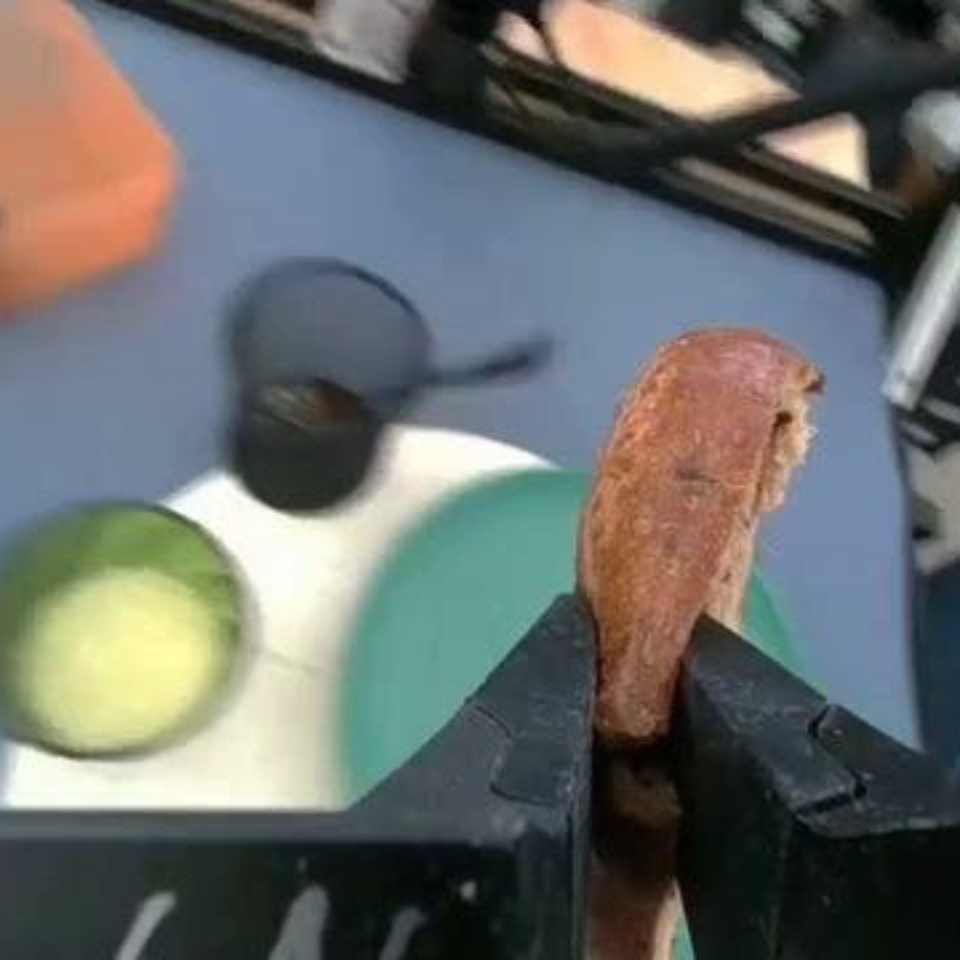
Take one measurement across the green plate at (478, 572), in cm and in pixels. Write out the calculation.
Physical size ~ 17.5 cm
Opposite edges: (341, 719), (573, 472)
Apparent size = sqrt((573 - 341)**2 + (719 - 472)**2) = 339 px
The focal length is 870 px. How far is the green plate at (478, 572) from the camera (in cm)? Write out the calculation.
Depth = focal length * physical size / apparent size = 870 * 17.5 / 339 = 44.9 cm
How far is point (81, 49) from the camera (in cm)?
41.8
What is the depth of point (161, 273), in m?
0.46
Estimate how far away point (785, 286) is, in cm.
62.4
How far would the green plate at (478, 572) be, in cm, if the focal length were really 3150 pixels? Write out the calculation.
Depth = focal length * physical size / apparent size = 3150 * 17.5 / 339 = 162.6 cm
